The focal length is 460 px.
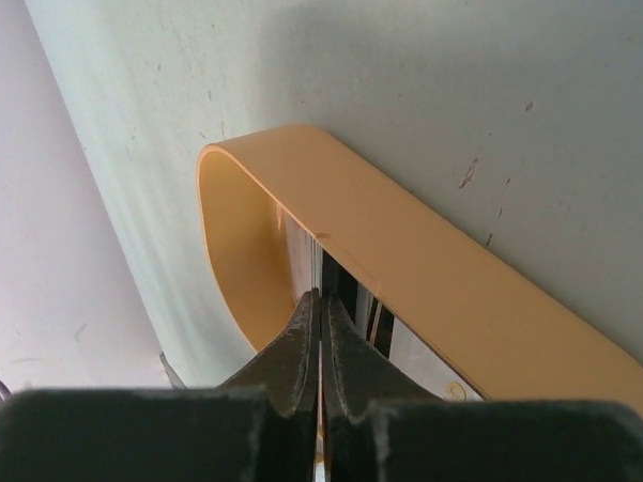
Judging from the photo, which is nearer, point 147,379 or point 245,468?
point 245,468

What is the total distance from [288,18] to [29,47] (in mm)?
738

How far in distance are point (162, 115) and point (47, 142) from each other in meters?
0.539

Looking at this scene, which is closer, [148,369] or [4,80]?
[4,80]

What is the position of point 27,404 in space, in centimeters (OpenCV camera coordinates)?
(-2.1, 1.2, 3.3)

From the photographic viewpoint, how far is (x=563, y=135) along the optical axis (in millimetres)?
105

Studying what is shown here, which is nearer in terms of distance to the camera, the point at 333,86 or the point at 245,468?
the point at 245,468

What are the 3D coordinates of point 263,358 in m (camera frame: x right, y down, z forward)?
(-0.011, 0.023, 0.090)

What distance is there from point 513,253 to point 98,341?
0.904 metres

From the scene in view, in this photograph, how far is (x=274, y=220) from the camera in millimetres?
219

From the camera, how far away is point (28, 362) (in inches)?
31.87

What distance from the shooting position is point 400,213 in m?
0.139

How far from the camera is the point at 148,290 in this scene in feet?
2.437

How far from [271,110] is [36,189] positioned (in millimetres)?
715

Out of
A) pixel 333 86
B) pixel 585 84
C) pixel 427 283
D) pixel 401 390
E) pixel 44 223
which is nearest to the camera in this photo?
pixel 401 390

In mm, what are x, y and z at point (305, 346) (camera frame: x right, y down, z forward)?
(-3, 22, 96)

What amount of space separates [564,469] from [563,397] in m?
0.079

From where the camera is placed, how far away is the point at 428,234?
13.3 centimetres

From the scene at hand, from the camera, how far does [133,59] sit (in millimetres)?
349

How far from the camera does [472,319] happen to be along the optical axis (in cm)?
11.1

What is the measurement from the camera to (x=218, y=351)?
48.8cm

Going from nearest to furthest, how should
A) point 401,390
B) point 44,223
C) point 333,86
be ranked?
point 401,390
point 333,86
point 44,223

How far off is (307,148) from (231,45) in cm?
8.8
